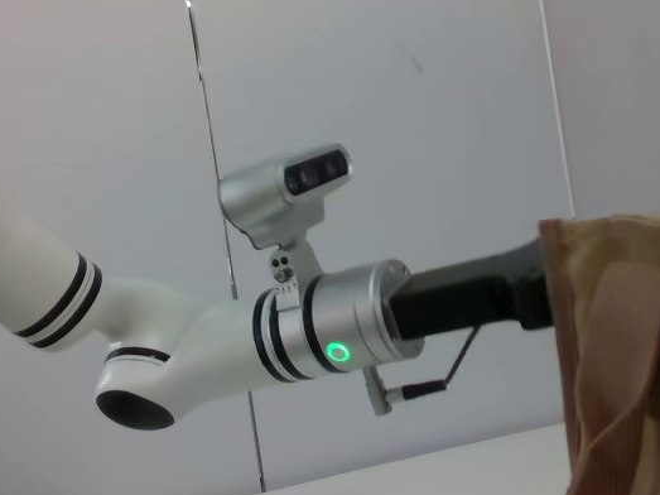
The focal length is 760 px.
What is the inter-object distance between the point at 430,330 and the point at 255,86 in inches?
18.49

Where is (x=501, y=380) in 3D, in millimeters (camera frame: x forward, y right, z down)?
(854, 192, 149)

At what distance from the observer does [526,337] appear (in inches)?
33.97

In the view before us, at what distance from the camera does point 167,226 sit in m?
0.788

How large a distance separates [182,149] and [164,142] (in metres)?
0.019

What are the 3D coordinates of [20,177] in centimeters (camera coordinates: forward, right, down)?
(76.1, -30.1, -6.9)

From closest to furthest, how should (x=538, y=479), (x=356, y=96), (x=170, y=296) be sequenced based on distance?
(x=170, y=296) → (x=538, y=479) → (x=356, y=96)

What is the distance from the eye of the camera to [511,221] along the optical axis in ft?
2.840

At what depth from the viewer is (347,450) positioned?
2.673 ft

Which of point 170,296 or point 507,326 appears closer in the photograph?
point 170,296

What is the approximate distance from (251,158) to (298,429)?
0.290 metres

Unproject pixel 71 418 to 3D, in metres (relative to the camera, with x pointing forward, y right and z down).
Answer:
(0.763, -0.253, 0.167)

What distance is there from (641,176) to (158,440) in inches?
21.90

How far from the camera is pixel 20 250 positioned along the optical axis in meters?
0.439

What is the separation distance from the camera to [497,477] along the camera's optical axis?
72.2cm

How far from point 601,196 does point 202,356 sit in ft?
1.767

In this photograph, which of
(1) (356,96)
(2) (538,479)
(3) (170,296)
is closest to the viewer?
(3) (170,296)

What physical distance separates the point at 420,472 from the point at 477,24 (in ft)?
1.628

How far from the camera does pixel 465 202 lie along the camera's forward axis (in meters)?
0.856

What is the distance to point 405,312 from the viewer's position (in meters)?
0.421

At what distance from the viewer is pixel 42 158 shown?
767 millimetres

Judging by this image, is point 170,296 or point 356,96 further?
point 356,96
